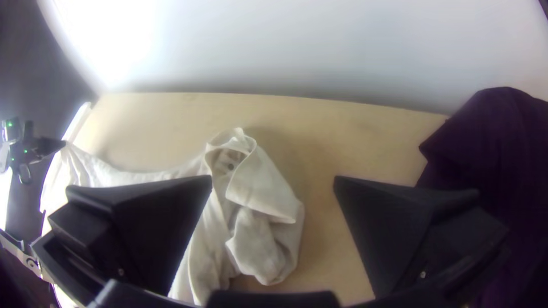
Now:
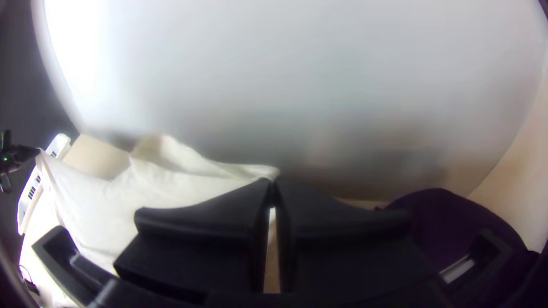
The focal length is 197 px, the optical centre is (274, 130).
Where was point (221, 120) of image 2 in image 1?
[250, 32]
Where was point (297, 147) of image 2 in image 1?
[343, 55]
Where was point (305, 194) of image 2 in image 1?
on the gripper
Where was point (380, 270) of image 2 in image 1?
on the gripper
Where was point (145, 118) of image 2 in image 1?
[166, 56]
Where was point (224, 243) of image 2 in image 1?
on the gripper
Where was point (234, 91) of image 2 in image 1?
out of view
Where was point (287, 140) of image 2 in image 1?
[331, 47]
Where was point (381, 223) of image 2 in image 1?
on the gripper
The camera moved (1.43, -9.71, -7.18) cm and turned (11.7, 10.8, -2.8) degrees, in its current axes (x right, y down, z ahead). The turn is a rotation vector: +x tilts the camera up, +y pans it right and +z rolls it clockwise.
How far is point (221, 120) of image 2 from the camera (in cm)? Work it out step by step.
In image 1: (250, 32)
Lens distortion: too large to triangulate
Depth by eye: about 43.0 cm
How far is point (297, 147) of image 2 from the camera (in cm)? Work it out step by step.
In image 1: (343, 55)
Lens distortion: too large to triangulate
Depth by eye: about 42.9 cm
